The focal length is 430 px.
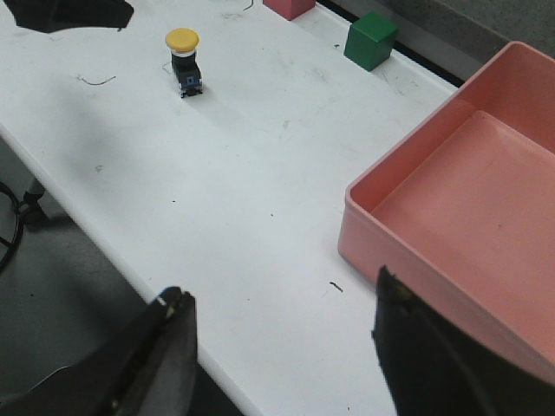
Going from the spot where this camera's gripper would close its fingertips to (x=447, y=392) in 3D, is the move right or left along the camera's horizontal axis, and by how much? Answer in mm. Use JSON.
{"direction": "right", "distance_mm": 25}

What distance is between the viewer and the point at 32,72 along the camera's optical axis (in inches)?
21.73

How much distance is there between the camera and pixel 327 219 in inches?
18.31

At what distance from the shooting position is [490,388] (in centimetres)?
6.5

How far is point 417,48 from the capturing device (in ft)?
1.991

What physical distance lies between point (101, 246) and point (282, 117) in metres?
0.263

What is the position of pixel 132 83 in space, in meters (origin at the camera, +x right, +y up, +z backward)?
(-0.184, 0.148, -0.555)

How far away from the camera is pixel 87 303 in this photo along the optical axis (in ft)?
3.637

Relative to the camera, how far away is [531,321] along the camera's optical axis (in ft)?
1.356

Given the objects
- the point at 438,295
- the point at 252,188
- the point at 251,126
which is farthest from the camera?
the point at 251,126

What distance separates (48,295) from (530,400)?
124.5cm

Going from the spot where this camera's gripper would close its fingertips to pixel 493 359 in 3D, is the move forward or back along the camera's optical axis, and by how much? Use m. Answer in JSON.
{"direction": "back", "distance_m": 0.042}

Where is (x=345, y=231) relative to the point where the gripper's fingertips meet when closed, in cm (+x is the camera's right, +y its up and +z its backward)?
(6.3, 0.0, -28.1)

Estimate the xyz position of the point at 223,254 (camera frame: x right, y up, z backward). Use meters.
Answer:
(-0.053, -0.058, -0.434)

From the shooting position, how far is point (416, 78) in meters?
0.596

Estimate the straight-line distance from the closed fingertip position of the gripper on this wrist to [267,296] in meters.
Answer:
0.304

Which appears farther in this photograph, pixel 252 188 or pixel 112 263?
pixel 252 188

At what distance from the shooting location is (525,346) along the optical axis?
305 millimetres

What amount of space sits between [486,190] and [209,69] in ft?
1.249

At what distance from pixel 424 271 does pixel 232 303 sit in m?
0.177

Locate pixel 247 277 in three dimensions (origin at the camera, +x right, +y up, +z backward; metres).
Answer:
(-0.027, -0.079, -0.423)

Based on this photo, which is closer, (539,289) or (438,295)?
(438,295)

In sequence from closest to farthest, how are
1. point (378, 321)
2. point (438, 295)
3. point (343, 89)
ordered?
point (378, 321), point (438, 295), point (343, 89)

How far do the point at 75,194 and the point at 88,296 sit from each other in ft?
2.494

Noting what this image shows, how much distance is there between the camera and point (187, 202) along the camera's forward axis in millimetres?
464

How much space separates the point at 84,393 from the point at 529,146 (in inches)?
23.16

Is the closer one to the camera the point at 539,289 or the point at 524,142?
the point at 539,289
